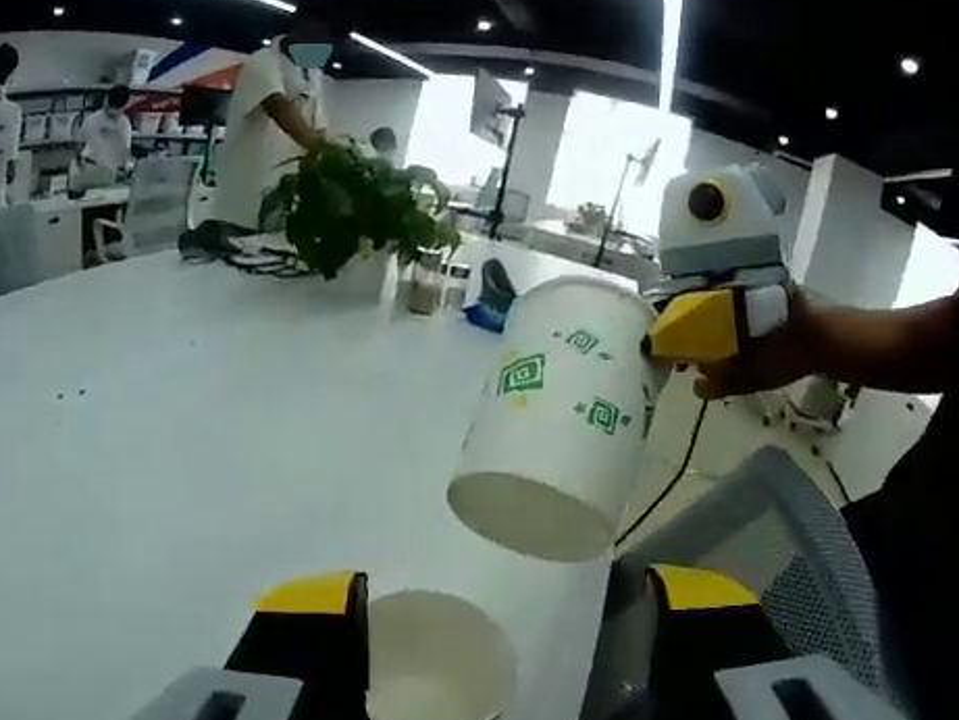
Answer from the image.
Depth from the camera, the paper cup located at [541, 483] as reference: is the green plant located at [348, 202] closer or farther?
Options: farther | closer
farther
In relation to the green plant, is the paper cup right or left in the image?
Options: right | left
right
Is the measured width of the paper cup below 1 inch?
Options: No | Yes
No
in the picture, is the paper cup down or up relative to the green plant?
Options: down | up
down
